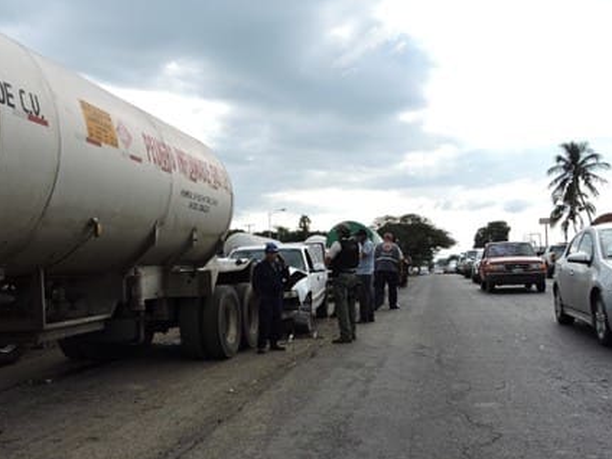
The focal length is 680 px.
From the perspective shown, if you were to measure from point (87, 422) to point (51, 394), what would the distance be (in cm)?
153

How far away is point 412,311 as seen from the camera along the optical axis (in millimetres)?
15989

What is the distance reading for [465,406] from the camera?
603cm

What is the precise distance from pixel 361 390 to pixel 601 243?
472 cm

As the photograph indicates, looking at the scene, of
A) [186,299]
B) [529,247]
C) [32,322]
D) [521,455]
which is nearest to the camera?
[521,455]

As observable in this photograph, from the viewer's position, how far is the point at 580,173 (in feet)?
242

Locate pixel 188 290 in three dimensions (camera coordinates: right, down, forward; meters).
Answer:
(-1.61, 0.84, 9.18)

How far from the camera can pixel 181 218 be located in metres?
8.46

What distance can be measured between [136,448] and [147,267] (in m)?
3.77

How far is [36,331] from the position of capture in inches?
236

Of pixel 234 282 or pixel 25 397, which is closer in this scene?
pixel 25 397

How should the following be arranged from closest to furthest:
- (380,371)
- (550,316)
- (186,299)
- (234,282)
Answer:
(380,371)
(186,299)
(234,282)
(550,316)

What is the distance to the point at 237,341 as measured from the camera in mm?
10046

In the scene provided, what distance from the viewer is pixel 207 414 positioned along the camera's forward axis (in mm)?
5954

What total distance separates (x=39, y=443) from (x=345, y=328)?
6023 millimetres

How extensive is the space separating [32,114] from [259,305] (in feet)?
20.0

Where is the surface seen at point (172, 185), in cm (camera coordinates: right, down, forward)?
(-159, -52, 803)

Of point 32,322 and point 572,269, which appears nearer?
point 32,322

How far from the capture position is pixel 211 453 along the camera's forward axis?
15.5 ft

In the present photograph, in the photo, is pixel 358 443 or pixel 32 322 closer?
pixel 358 443

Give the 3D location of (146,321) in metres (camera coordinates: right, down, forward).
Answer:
(-2.19, 1.26, 9.19)

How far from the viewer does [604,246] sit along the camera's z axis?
9.60 meters

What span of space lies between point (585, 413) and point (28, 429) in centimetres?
464
